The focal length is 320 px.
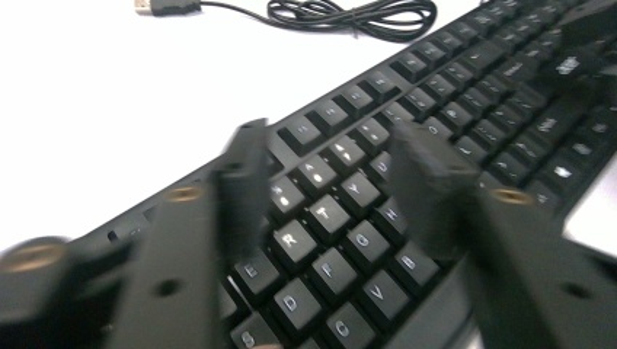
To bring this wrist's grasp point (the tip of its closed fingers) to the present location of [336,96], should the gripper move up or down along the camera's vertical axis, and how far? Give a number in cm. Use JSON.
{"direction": "up", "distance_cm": 3.7}

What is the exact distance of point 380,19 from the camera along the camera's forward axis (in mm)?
233

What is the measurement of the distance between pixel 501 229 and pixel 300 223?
80 mm

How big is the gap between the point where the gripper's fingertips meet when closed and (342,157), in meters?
0.043

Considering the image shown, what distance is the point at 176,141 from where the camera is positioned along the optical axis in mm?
170

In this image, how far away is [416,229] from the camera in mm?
90

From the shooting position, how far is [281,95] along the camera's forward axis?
196 millimetres

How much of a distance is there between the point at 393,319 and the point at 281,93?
0.139 m

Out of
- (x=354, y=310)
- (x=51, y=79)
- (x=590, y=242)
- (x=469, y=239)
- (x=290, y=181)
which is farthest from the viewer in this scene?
(x=51, y=79)

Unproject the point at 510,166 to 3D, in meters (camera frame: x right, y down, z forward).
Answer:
(0.101, -0.004, 0.158)

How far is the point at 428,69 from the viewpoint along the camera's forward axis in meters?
0.190

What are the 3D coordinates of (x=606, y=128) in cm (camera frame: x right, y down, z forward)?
(17.0, -2.6, 18.0)

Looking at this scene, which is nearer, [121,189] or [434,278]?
[434,278]

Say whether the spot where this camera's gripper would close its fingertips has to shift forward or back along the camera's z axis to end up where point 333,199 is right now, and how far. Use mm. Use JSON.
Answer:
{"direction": "forward", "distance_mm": 30}

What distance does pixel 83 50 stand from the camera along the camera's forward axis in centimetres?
19.9

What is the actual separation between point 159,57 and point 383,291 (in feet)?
0.630

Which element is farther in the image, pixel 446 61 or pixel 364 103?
pixel 446 61

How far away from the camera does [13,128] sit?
0.538ft

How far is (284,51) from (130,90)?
10.1 centimetres

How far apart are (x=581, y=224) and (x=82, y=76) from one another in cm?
29.5

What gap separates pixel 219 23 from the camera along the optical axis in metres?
0.226

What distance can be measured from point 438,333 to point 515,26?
0.706 feet

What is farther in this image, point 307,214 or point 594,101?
point 594,101

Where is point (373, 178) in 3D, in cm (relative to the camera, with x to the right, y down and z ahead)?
(3.0, 0.2, 14.7)

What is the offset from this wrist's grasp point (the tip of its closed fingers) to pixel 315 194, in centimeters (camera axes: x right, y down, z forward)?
(-0.2, 1.3, 3.3)

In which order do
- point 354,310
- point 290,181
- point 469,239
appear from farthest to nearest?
1. point 290,181
2. point 354,310
3. point 469,239

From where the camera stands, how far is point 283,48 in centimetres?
21.9
